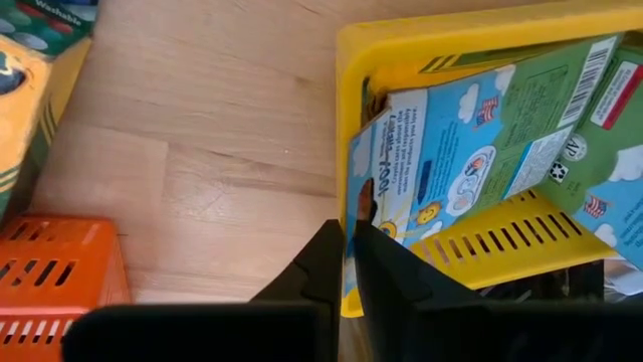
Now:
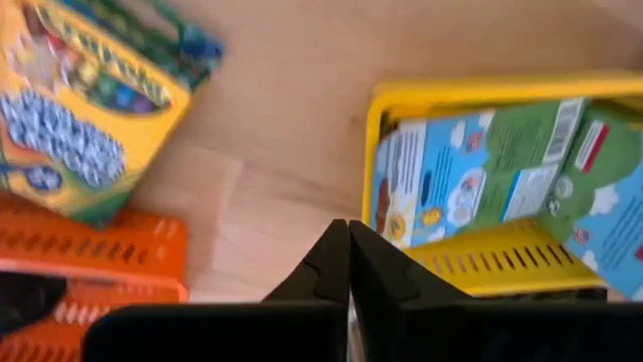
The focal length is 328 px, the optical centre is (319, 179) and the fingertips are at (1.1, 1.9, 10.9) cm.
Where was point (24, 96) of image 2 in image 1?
out of view
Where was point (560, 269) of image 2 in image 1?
[566, 244]
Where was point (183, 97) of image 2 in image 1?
[39, 65]
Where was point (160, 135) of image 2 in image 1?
[23, 119]
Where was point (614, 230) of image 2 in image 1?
[641, 200]
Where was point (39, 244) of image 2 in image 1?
out of view
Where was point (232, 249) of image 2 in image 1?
[179, 246]
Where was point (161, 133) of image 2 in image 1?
[24, 116]
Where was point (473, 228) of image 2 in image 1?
[472, 213]
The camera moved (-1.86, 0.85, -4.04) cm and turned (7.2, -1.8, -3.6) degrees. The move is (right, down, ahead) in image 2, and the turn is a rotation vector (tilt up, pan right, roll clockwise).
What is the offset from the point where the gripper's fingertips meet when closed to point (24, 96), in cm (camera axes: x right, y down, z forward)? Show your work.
Match in image 1: out of view, so can't triangulate
Depth ≈ 13.7 cm
Right of the camera ≈ -12.5 cm
Down from the camera ≈ -3.5 cm
Offset = (right, down, depth) - fingertips = (-12.5, -3.5, 13.7) - (1.1, 1.9, 10.9) = (-13.6, -5.4, 2.8) cm
Between the fingers? no
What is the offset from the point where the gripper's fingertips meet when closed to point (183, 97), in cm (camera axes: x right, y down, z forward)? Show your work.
Match in image 1: (39, 65)
Lens distortion: small
Corrected for the turn = (39, 65) rotated by (-7.2, 1.8, 3.6) degrees = (72, 96)
Shift in x = 72 - 183 = -111 px
Pixels from centre = 72 - 319 = -247 px
Depth = (focal length * move right - pixels from centre * move ahead) / shift = (328 * (-1.86) - (-247) * (-4.04)) / (-111) = (-610.08 - 997.88) / (-111) = -1607.96 / (-111) = 14.5 cm
Right of the camera = (x - centre x) * depth / focal length = (183 - 319) * 14.5 / 328 = -6.0 cm
Down from the camera = (y - centre y) * depth / focal length = (97 - 179) * 14.5 / 328 = -3.6 cm
Offset = (right, down, depth) - fingertips = (-6.0, -3.6, 14.5) - (1.1, 1.9, 10.9) = (-7.1, -5.5, 3.6) cm
Between the fingers? no
